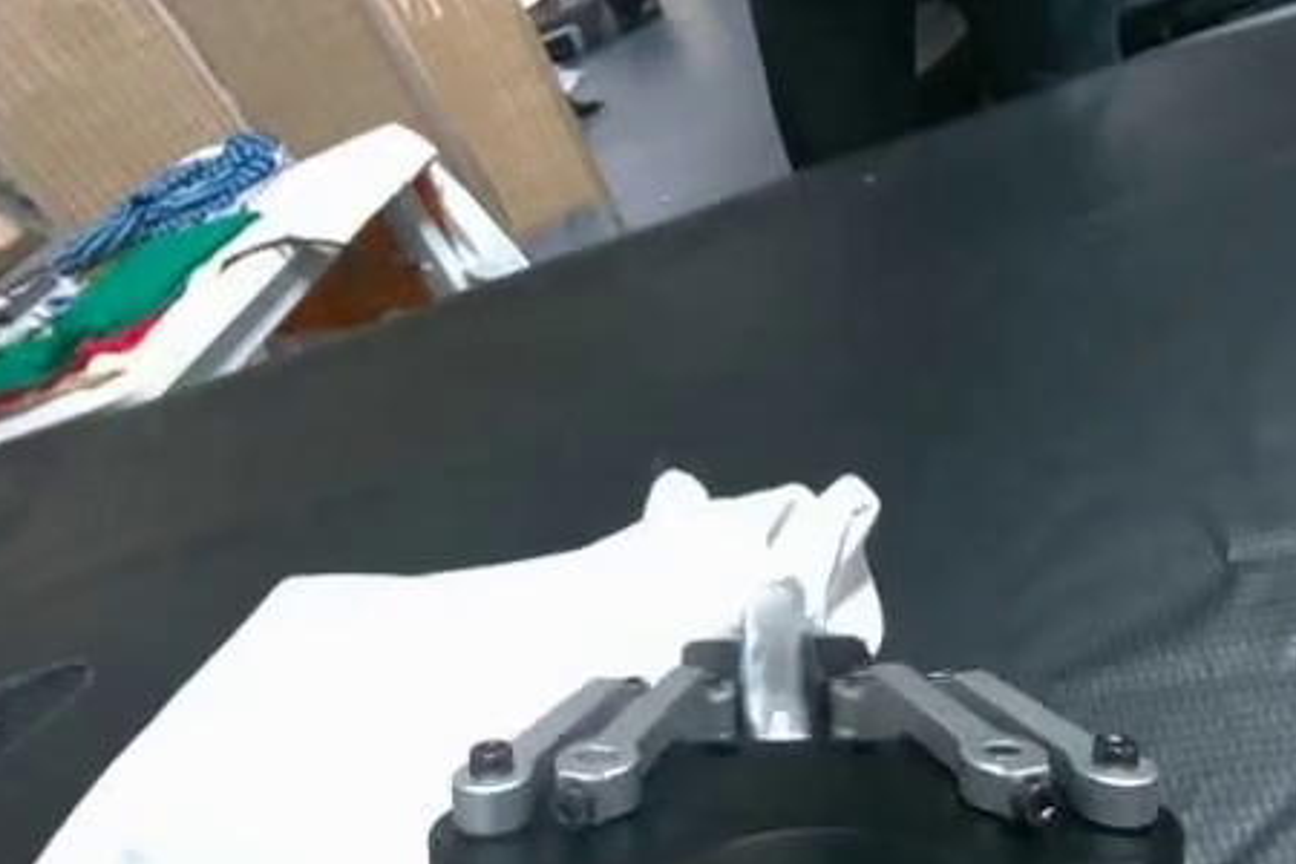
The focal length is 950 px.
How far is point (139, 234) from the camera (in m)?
1.089
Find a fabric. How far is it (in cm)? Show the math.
Location: (197, 188)
Endpoints: (56, 264), (281, 147)
Size in the image = √((281 - 56)² + (264 - 147)²) = 254 px
Physical size ≈ 30.0 cm
Distance = focal length × physical size / size in the image = 950 × 30.0 / 254 = 112.2 cm
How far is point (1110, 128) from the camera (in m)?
0.445
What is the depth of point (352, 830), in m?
0.290
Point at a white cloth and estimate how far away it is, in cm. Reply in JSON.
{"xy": [249, 825], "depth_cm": 30.6}
